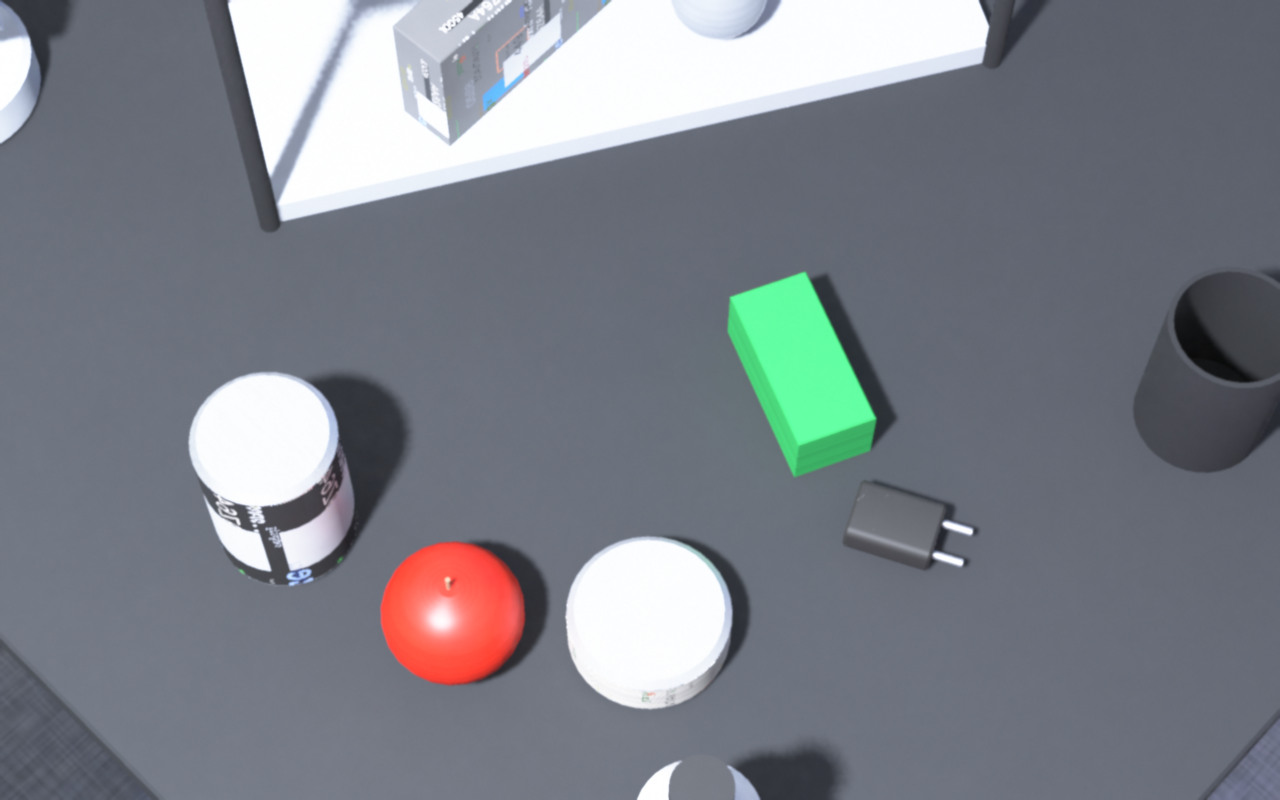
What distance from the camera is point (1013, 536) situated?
53.01 inches

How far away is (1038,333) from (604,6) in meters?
0.320

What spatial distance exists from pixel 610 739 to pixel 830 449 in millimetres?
196

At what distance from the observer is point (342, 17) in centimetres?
147.7

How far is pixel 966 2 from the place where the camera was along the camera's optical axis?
1.484m

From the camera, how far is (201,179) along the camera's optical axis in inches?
56.95

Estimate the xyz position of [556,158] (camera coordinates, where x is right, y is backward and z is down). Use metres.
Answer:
(-0.048, -1.453, -0.139)

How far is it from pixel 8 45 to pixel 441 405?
334mm

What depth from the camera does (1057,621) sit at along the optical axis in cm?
132.4

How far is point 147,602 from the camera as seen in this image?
52.25 inches

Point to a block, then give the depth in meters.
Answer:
(800, 374), 1.344 meters

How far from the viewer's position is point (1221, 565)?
1.339 m

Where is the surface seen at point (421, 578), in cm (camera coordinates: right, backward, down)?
(-11.0, -126.3, 9.0)

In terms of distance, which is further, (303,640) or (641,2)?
(641,2)

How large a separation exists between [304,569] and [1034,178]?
1.563 ft

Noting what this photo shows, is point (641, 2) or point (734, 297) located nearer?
point (734, 297)

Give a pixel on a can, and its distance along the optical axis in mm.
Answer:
(275, 478), 1239 mm

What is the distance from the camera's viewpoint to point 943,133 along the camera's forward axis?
1.463m

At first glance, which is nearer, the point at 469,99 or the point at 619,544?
the point at 619,544
